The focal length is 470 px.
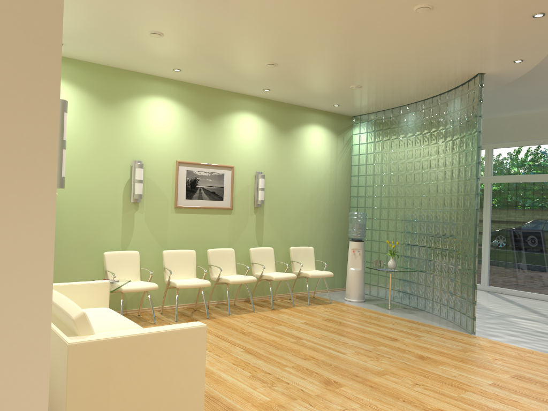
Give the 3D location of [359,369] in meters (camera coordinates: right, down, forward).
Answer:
(0.82, 1.58, 4.58)

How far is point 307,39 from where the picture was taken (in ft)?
16.8

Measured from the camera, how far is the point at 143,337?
9.42ft

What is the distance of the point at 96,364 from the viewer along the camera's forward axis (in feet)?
8.87

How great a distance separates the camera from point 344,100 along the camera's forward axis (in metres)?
7.87

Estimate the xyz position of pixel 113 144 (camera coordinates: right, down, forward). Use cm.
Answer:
(-217, -82, 640)

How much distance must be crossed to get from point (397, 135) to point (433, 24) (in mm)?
3694

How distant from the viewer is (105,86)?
6.32 metres

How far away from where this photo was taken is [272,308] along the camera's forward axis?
23.5 ft

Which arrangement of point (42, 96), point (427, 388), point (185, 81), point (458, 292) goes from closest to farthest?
1. point (42, 96)
2. point (427, 388)
3. point (458, 292)
4. point (185, 81)

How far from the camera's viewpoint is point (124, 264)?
633cm

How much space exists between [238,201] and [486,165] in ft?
17.8

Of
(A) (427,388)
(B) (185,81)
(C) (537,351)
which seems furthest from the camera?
(B) (185,81)

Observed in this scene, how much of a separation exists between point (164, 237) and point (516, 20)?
5053 mm

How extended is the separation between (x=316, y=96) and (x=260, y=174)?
1550 millimetres

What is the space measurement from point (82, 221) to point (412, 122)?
531cm

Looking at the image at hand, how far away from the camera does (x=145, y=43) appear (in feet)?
17.7

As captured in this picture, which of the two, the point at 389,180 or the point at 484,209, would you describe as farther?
the point at 484,209

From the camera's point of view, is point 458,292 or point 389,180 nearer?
point 458,292

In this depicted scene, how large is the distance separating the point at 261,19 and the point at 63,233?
3641mm

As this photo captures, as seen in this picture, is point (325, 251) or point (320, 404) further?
point (325, 251)

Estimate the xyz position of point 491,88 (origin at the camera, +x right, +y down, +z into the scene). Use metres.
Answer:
(3.10, -1.67, 6.77)

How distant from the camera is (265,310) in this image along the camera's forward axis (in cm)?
706
